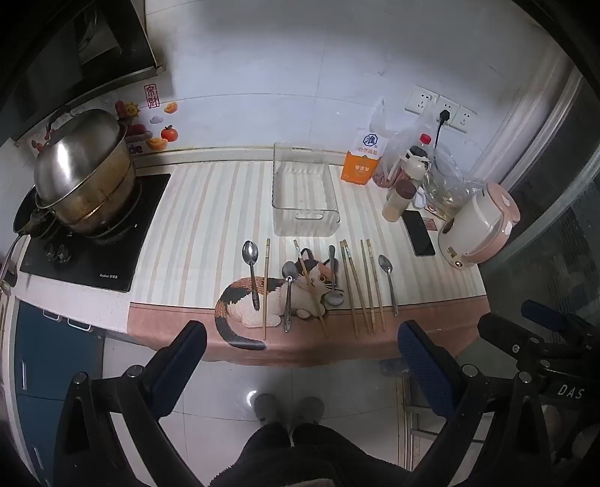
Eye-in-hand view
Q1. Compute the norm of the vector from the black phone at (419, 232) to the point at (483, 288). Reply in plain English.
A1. Taking depth into account, the black phone at (419, 232) and the point at (483, 288) are 29.2 cm apart.

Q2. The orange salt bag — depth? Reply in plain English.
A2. Along the camera's viewing axis, the orange salt bag is 62.4 cm out.

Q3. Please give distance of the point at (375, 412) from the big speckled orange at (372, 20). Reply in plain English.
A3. This photo doesn't show any big speckled orange.

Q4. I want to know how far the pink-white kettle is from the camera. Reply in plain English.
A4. Seen from the camera, the pink-white kettle lies at a depth of 44.4 cm.

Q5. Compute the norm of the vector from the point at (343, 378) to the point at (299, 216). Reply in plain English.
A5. The segment joining the point at (343, 378) and the point at (299, 216) has a length of 101.0 cm.

